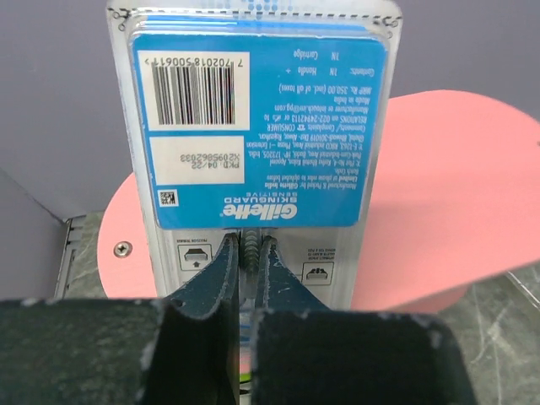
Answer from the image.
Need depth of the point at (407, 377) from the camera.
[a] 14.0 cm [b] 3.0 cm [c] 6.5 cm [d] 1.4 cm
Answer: b
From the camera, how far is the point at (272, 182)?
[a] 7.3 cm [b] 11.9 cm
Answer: b
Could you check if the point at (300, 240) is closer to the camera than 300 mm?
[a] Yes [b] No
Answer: a
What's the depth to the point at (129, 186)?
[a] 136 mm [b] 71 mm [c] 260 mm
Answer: c
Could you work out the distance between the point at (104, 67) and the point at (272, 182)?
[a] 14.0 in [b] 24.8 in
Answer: a
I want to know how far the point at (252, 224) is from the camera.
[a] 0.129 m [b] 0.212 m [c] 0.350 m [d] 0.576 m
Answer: a
